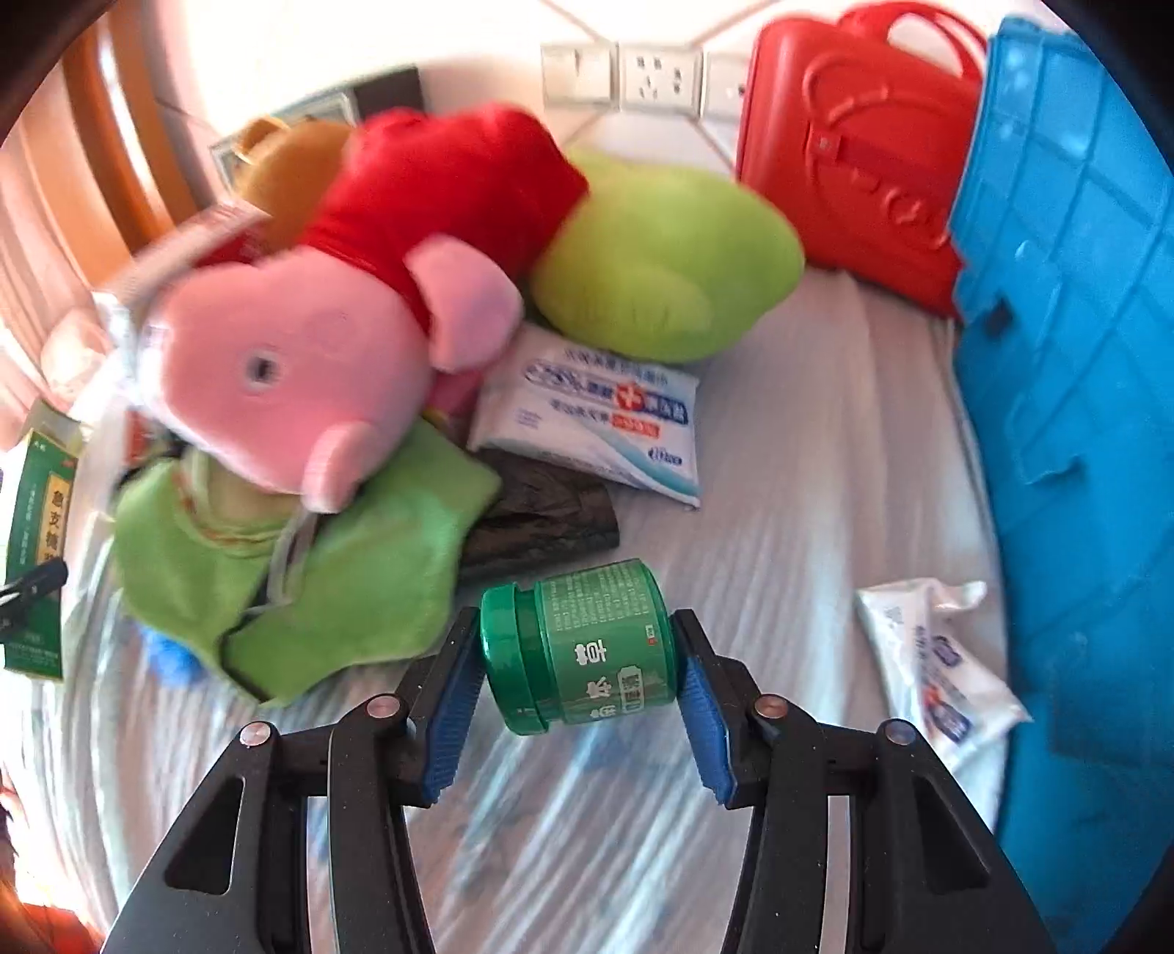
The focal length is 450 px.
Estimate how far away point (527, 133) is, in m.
0.144
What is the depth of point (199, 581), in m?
0.148
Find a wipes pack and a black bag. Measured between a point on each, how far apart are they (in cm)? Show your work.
Wipes pack: pixel (595, 412), depth ≈ 20.4 cm
Black bag: pixel (544, 514), depth ≈ 18.5 cm
Offset in the image plane ≈ 5.1 cm
Depth offset = 20.4 − 18.5 = 1.9 cm
Total distance = √(offset in the image plane² + depth offset²) = √(5.1² + 1.9²) = 5.4 cm
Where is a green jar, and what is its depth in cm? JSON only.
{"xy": [588, 646], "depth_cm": 10.0}
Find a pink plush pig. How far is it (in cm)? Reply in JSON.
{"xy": [294, 382], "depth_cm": 12.6}
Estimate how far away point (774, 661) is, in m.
0.167
